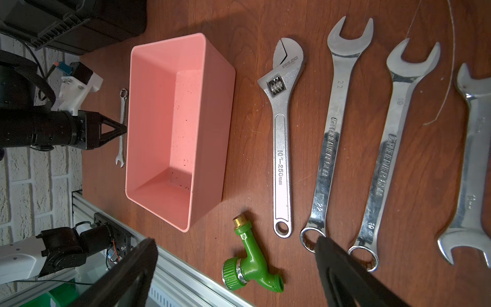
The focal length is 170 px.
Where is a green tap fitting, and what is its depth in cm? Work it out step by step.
Location: (249, 263)
Edge pixels: (222, 275), (262, 252)
Span in the image = √((262 - 222)² + (275 - 252)²) = 46 px
Real span ≈ 6.8 cm
Depth = focal length · real span / span in the image = 170 · 6.8 / 46 = 25.1 cm
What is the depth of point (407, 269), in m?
0.176
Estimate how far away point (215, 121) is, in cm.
23.3
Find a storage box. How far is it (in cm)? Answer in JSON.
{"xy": [180, 119], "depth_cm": 32.9}
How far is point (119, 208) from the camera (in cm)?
47.7
